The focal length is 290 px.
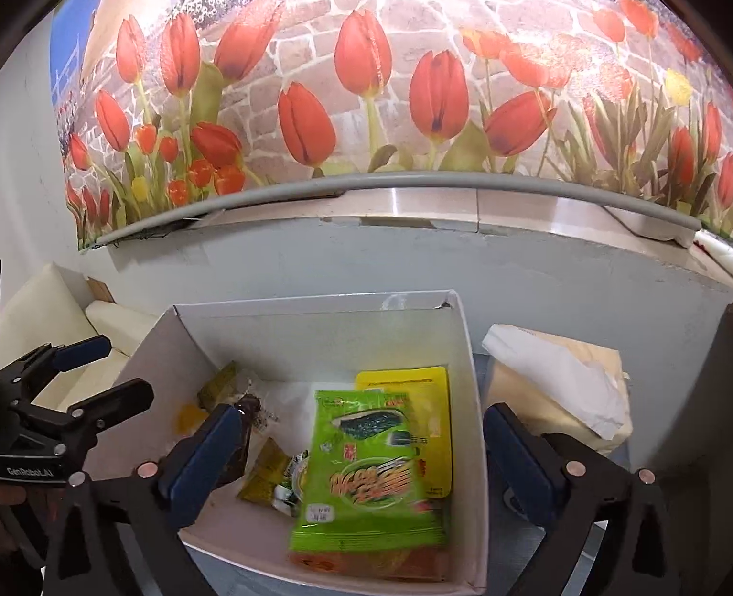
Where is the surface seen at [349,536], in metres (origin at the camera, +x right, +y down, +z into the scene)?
(-0.010, 0.145, 0.135)

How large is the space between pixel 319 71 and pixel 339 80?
2.3cm

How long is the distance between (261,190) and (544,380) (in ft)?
1.16

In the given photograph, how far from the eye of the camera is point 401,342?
0.845ft

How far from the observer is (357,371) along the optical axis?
0.944ft

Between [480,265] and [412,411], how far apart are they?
7.52 inches

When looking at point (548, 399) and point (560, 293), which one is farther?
point (560, 293)

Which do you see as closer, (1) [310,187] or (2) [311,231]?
(1) [310,187]

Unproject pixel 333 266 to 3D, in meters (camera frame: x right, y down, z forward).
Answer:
(-0.045, -0.044, 0.404)

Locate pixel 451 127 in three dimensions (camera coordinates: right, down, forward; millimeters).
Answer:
(85, -172, 250)

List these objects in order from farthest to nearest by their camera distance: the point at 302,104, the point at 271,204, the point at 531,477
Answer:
the point at 271,204 > the point at 302,104 > the point at 531,477

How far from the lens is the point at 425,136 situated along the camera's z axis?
263 mm

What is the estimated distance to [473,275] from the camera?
33.9cm

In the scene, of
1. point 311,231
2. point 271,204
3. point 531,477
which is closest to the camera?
point 531,477

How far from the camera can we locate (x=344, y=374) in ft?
0.96

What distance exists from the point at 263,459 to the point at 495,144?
0.38 m

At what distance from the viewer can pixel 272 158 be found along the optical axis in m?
0.31

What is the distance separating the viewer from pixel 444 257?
0.34m

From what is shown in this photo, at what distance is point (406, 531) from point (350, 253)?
0.32m

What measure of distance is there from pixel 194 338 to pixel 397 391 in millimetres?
231

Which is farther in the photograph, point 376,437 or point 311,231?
point 311,231

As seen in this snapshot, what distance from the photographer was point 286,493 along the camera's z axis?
0.19 metres

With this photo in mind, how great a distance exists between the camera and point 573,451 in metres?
0.15
